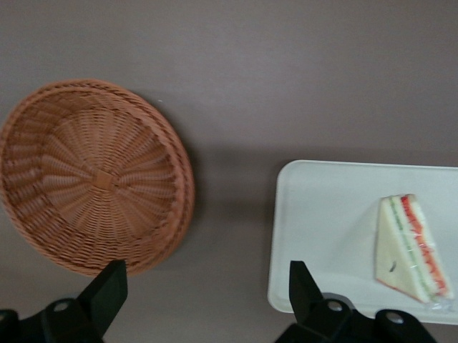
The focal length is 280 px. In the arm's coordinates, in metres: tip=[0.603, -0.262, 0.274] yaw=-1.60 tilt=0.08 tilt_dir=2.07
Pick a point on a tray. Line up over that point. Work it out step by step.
Tray: at (322, 215)
Going straight down, the gripper lands at: (234, 172)
Error right in the image ≈ 0.138 m
Error up in the image ≈ -0.069 m
Image right, in the arm's axes = (cos(yaw), sin(yaw)) = (cos(-1.60), sin(-1.60)) = (-0.029, -1.000)
Image up, in the arm's axes = (-sin(yaw), cos(yaw)) = (1.000, -0.029)
Move = error right × image right + error up × image up = 0.138 × (-0.029, -1.000) + (-0.069) × (1.000, -0.029) = (-0.073, -0.136) m
Target = tip + move = (0.603, -0.262) + (-0.073, -0.136) = (0.530, -0.398) m
Distance to move = √((-0.073)² + (-0.136)²) = 0.154 m
Lined up to begin with (within 0.02 m)? 0.154 ≥ 0.02, so no
